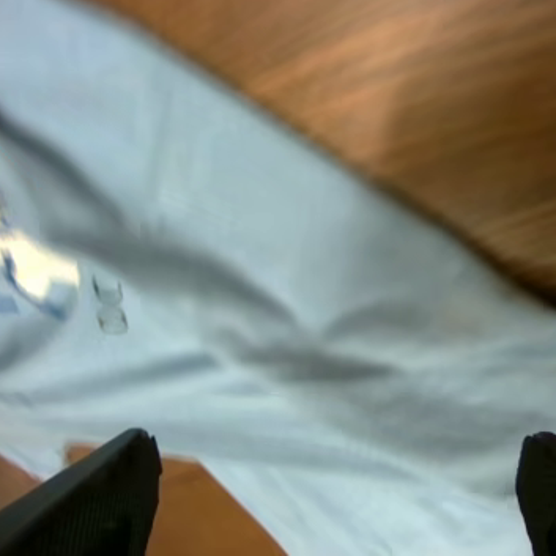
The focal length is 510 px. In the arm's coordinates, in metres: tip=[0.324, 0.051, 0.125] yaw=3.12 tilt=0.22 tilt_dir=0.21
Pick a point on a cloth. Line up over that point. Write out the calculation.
Cloth: pixel (123, 263)
Going straight down, the gripper lands at: (409, 208)
Offset right in the picture: about -0.143 m
Offset up in the picture: about -0.044 m
Picture right, in the arm's axes = (cos(yaw), sin(yaw)) = (cos(3.12), sin(3.12)) = (-1.000, 0.022)
Picture up, in the arm's axes = (-sin(yaw), cos(yaw)) = (-0.022, -1.000)
Move = offset right * picture right + offset up * picture up = -0.143 * (-1.000, 0.022) + (-0.044) * (-0.022, -1.000) = (0.144, 0.041) m
New position = tip + move = (0.324, 0.051) + (0.144, 0.041) = (0.468, 0.092) m
Length of the move = sqrt(0.144^2 + 0.041^2) = 0.150 m
Lined up before the move (within 0.02 m)? 0.150 >= 0.02, so no
